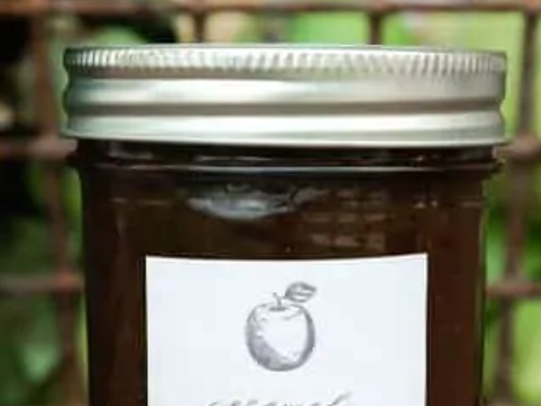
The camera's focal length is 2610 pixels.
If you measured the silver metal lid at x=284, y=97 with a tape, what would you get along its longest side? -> 69 millimetres
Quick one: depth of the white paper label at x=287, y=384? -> 424 millimetres
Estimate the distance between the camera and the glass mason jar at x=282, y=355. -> 423 millimetres
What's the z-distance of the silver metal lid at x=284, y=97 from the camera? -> 414 millimetres
